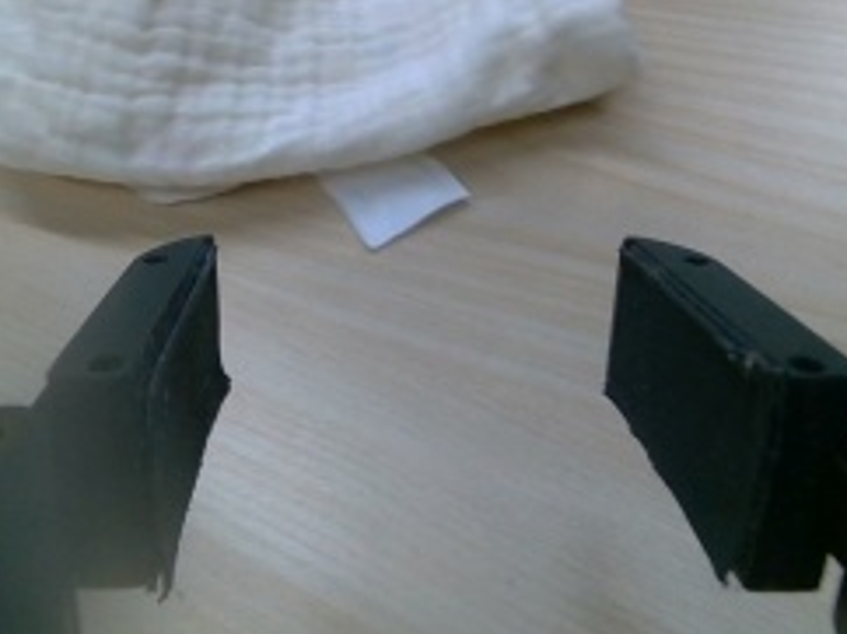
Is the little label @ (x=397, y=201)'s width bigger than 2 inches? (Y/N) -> N
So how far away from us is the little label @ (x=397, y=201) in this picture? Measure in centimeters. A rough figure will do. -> approx. 19 centimeters
